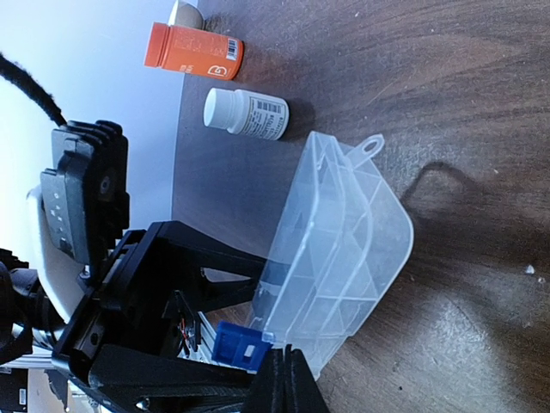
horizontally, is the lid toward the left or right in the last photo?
left

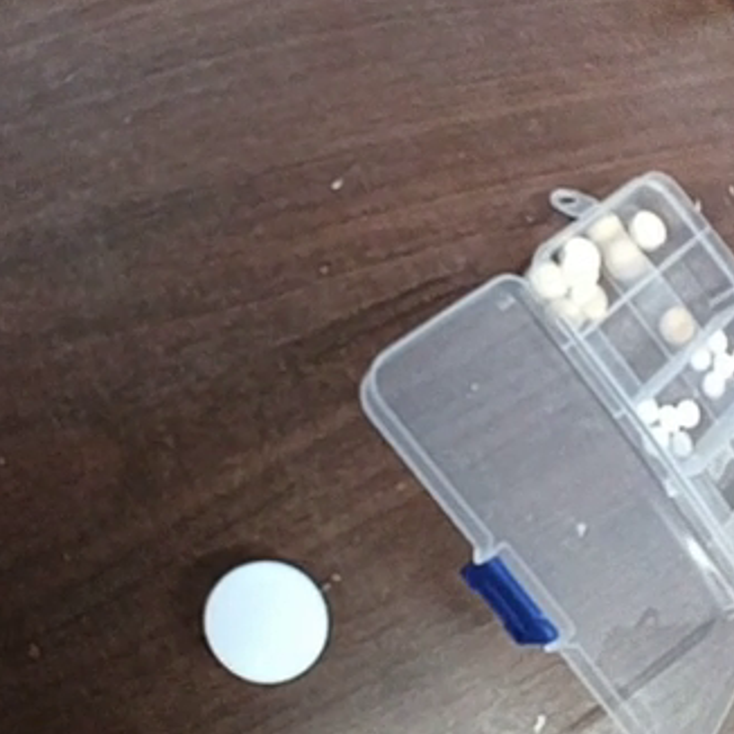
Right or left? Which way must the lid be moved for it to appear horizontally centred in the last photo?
left

